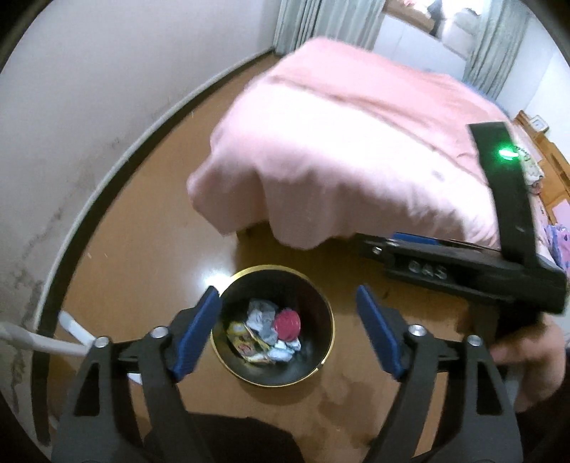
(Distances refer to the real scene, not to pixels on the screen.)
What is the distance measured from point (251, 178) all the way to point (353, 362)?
618 mm

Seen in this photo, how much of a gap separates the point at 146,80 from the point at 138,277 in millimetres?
804

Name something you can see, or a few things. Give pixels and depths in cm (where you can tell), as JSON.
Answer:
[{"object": "scuffed white wall", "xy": [89, 89]}, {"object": "bed", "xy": [356, 150], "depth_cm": 37.7}]

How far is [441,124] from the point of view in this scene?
0.738m

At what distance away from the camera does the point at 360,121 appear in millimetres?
501

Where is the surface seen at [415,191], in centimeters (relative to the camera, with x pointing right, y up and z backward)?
(25.4, 7.9, -36.8)

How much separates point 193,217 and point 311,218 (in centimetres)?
51.6

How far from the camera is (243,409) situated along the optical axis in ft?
1.519

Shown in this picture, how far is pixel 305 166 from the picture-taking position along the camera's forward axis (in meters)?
0.341

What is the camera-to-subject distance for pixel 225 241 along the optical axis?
0.727m

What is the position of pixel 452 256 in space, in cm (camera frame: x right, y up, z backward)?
(8.3, -1.2, -8.5)

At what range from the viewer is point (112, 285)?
1.823ft

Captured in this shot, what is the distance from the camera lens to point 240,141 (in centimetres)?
34.1

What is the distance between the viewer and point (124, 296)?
21.71 inches

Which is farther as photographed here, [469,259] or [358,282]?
[358,282]

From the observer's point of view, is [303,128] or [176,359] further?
[303,128]

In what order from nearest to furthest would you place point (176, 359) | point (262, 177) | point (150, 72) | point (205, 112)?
point (176, 359) → point (262, 177) → point (150, 72) → point (205, 112)

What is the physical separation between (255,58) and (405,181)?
2134 millimetres
